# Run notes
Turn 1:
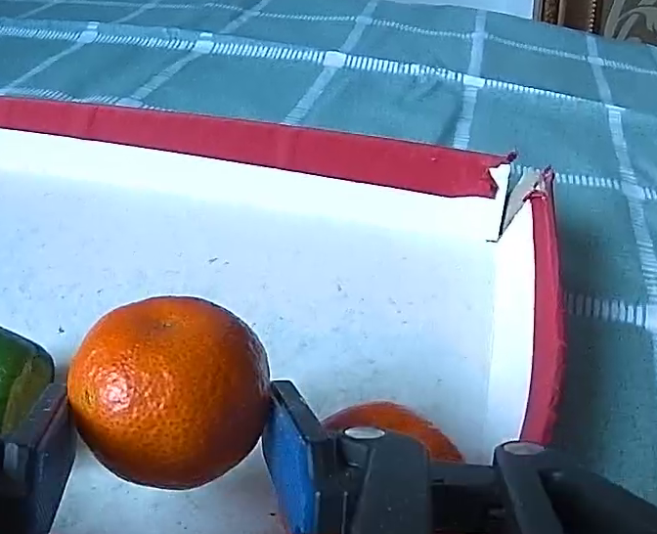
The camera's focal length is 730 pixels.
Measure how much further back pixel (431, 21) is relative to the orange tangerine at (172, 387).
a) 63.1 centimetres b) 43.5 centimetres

b

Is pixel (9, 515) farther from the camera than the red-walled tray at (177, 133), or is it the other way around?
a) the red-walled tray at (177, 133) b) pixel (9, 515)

a

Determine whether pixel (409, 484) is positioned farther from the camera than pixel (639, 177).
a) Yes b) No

b

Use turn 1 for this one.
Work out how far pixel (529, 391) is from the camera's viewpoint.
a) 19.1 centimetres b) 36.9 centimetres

a

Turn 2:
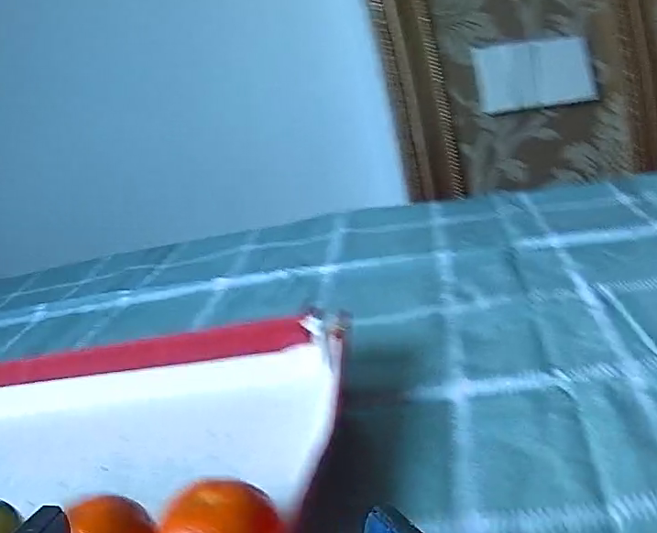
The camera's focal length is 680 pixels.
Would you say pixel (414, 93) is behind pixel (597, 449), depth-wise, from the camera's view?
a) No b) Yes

b

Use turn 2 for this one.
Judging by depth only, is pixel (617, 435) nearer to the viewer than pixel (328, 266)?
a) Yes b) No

a

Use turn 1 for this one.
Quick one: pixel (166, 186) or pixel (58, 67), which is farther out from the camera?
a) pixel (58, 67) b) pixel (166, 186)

a

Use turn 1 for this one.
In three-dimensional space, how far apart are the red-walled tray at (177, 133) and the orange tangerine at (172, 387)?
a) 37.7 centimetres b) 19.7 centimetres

b

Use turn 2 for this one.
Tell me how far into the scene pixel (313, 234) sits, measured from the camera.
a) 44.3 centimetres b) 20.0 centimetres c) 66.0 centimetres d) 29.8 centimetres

c

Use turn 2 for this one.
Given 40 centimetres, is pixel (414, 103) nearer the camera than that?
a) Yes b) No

b

